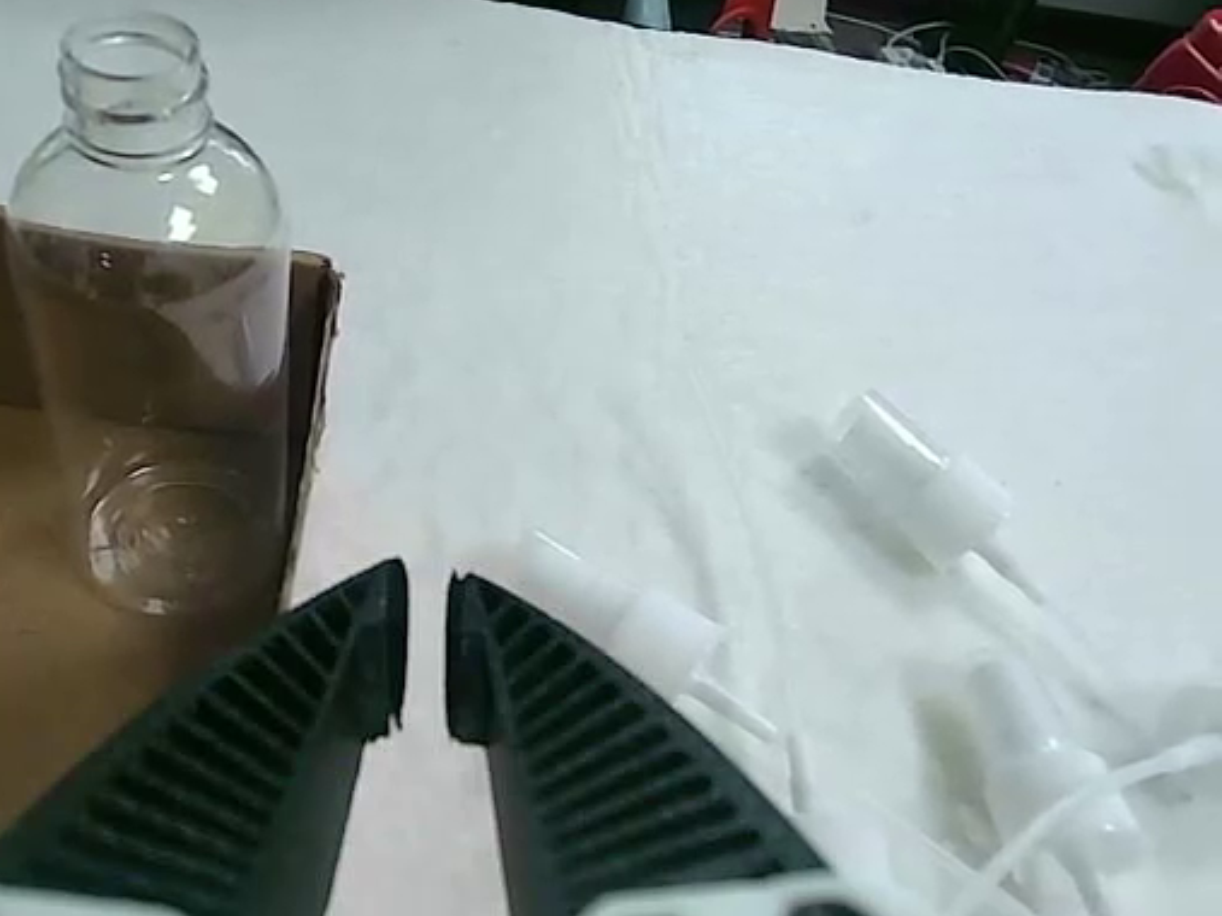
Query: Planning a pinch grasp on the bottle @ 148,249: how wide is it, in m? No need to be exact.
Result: Probably around 0.04 m.
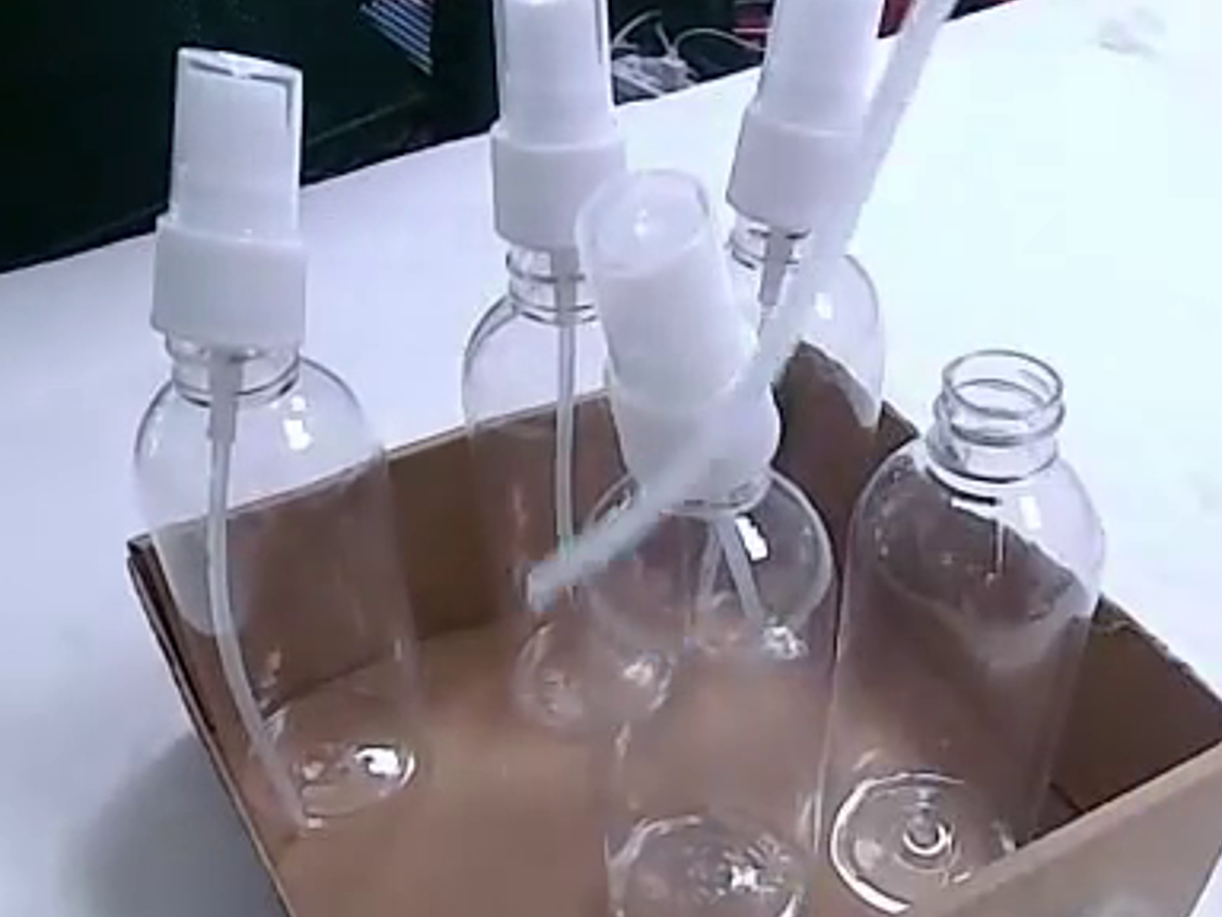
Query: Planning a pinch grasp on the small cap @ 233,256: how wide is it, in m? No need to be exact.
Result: Probably around 0.02 m.
